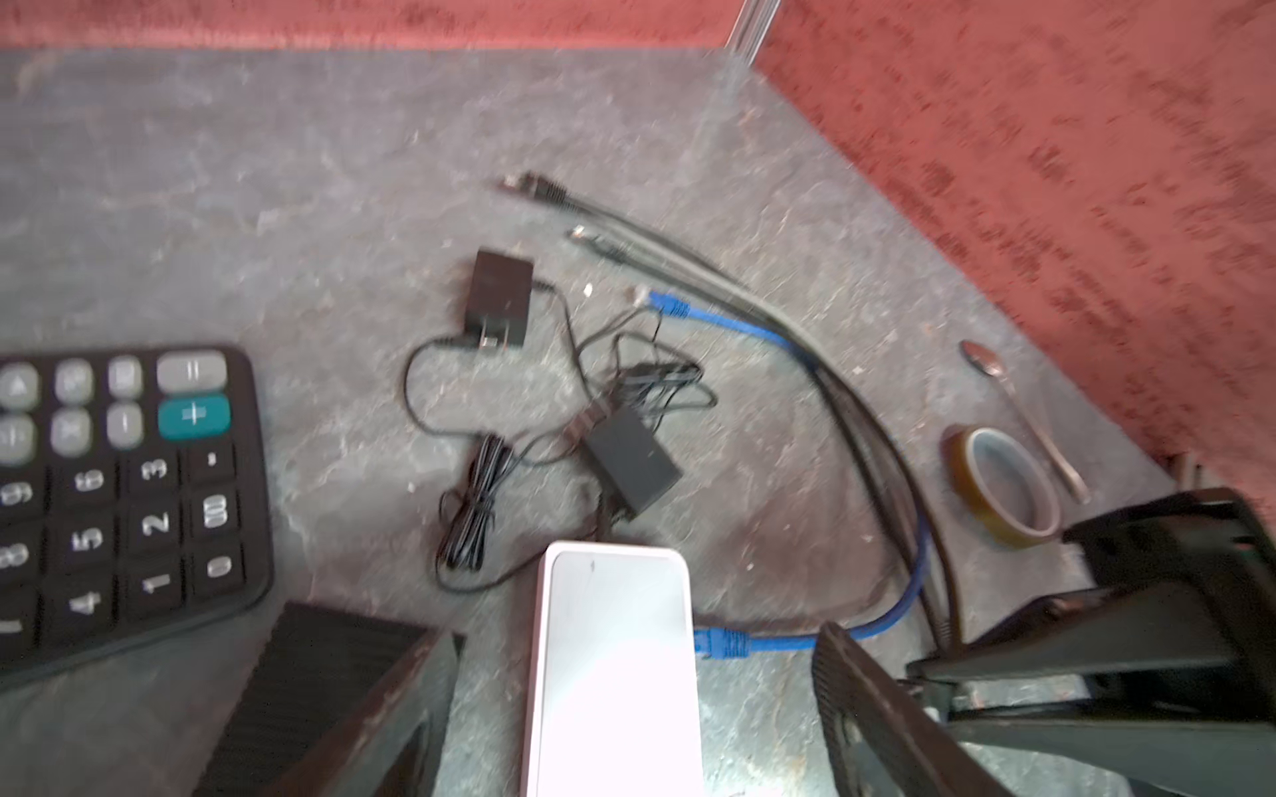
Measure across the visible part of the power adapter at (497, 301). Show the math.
Real size ≈ 3.4 cm
Edge pixels: (468, 296), (529, 308)
Size in the image = √((529 - 468)² + (308 - 296)²) = 62 px
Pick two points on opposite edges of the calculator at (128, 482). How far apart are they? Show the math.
Real size ≈ 11.6 cm
Edge pixels: (122, 350), (137, 644)
Size in the image = √((137 - 122)² + (644 - 350)²) = 294 px
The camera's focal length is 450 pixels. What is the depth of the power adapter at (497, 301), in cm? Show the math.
Distance from the camera = focal length · real size / size in the image = 450 · 3.4 / 62 = 24.7 cm
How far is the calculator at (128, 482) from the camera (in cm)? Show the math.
Distance from the camera = focal length · real size / size in the image = 450 · 11.6 / 294 = 17.8 cm
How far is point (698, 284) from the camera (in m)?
0.37
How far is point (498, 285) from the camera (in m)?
0.27
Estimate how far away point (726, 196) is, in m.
0.45
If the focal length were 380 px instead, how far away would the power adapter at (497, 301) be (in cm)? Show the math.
Distance from the camera = focal length · real size / size in the image = 380 · 3.4 / 62 = 20.8 cm
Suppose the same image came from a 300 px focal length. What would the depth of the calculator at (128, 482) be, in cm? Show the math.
Distance from the camera = focal length · real size / size in the image = 300 · 11.6 / 294 = 11.8 cm
